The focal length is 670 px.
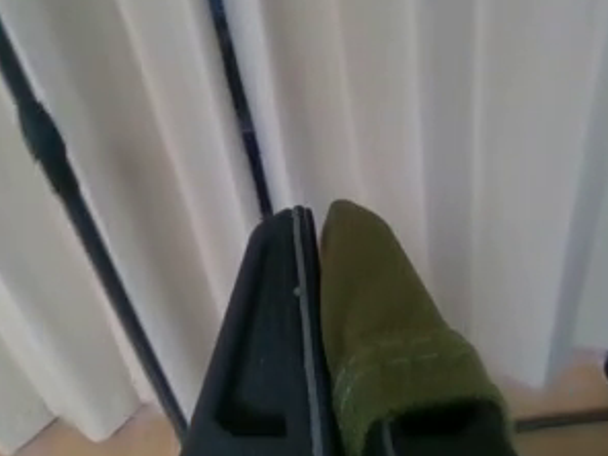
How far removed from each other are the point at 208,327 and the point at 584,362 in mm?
713

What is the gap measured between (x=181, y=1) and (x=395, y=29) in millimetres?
235

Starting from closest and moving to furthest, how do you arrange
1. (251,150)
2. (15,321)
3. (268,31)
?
(268,31)
(251,150)
(15,321)

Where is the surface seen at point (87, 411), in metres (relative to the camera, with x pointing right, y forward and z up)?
(-0.409, 1.231, -0.347)

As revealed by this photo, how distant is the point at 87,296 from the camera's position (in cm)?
107.7

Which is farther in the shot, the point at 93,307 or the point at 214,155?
the point at 93,307

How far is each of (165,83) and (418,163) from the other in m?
0.33

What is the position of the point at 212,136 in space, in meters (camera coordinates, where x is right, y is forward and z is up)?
(-0.111, 0.813, 0.111)

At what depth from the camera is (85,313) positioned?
3.598 ft

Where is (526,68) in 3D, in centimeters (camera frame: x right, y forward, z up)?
(26.7, 82.8, 19.1)

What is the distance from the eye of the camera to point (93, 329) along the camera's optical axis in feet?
3.70

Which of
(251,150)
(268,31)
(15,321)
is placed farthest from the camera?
(15,321)

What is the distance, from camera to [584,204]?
95.9cm

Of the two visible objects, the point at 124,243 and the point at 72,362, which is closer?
the point at 124,243

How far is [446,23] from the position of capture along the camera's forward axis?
2.515 feet

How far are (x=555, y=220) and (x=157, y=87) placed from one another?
57.5 centimetres

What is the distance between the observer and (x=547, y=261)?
1022mm

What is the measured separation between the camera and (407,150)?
2.841 feet

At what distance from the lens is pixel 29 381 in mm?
1240

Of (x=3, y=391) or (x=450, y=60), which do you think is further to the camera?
(x=3, y=391)

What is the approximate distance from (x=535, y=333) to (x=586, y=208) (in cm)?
26.6

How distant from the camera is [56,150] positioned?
2.002 feet

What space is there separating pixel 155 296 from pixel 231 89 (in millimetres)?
401
